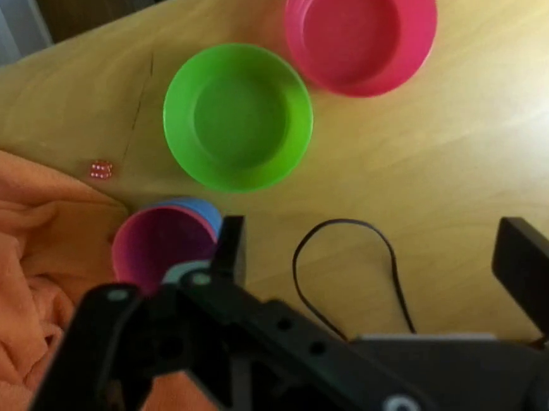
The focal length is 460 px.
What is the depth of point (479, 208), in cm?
42.9
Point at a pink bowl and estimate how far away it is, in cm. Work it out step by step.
Location: (361, 15)
Opposite edges: (285, 26), (436, 26)
Apparent size = 436 - 285 = 151 px
True size ≈ 11.9 cm
Distance from the camera = focal length * true size / apparent size = 460 * 11.9 / 151 = 36.3 cm
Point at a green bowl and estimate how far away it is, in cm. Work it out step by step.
Location: (237, 107)
Opposite edges: (163, 117), (312, 117)
Apparent size = 312 - 163 = 149 px
True size ≈ 12.0 cm
Distance from the camera = focal length * true size / apparent size = 460 * 12.0 / 149 = 37.0 cm
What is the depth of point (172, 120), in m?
0.381
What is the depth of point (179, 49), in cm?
40.7
